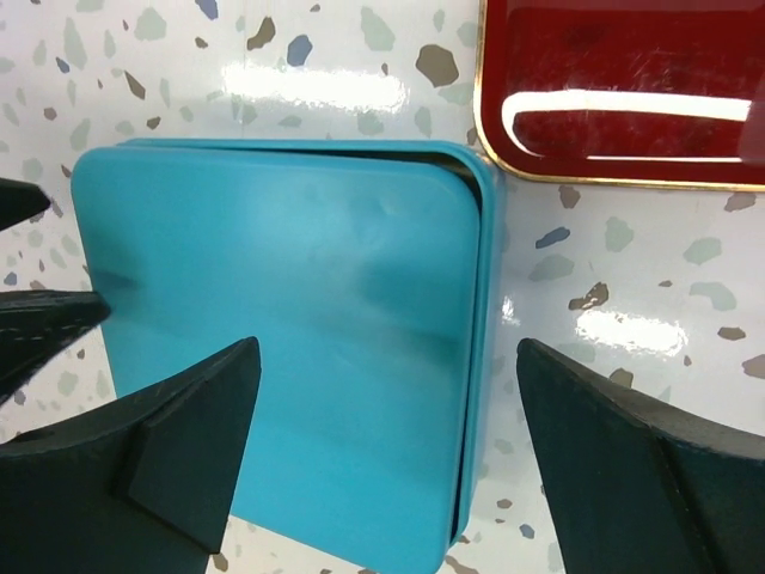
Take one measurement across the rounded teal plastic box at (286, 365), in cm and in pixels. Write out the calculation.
Actual size: about 18.3 cm
Opposite edges: (285, 535), (288, 142)
Apparent size = sqrt((288 - 285)^2 + (535 - 142)^2) = 393 px
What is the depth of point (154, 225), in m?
0.20
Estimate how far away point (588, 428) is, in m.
0.10
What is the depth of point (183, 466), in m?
0.09
